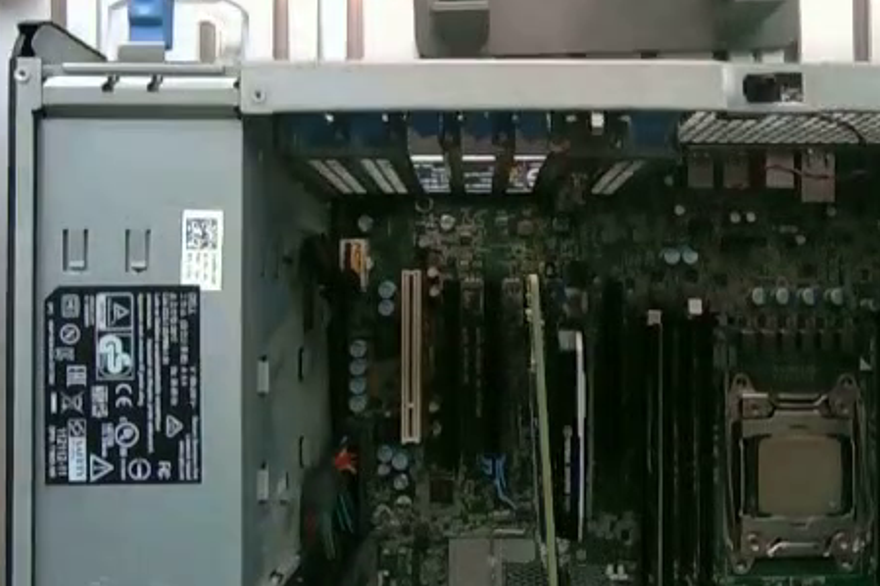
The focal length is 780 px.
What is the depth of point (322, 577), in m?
0.301
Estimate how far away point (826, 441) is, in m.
0.397
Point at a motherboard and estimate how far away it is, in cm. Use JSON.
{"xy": [718, 439], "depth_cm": 40.0}
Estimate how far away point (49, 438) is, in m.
0.247
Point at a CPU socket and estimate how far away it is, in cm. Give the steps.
Position in the image: (796, 469)
Endpoints: (798, 394), (798, 557)
Size in the image = 557 - 394 = 163 px
Real size ≈ 8.4 cm
Distance = focal length · real size / size in the image = 780 · 8.4 / 163 = 40.2 cm
